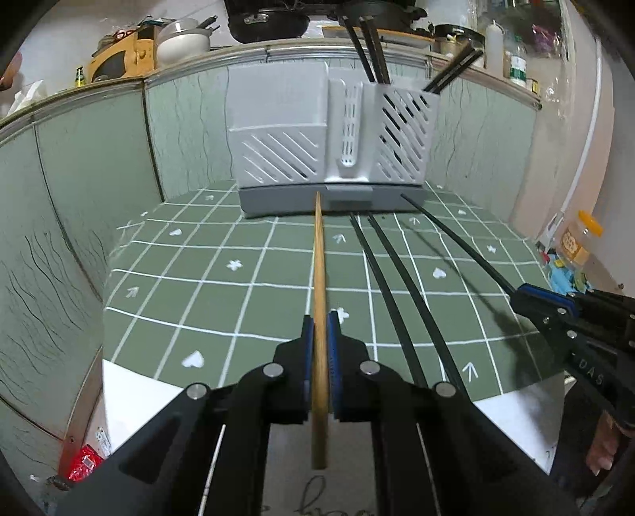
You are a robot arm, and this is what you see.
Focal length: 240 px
| farther item, the point at <356, 332> vs the point at <151, 432> | The point at <356, 332>. |
| depth at the point at <493, 121> | 50.8 cm. |
| farther from camera (the point at <110, 278> vs the point at <343, 362>) | The point at <110, 278>. |
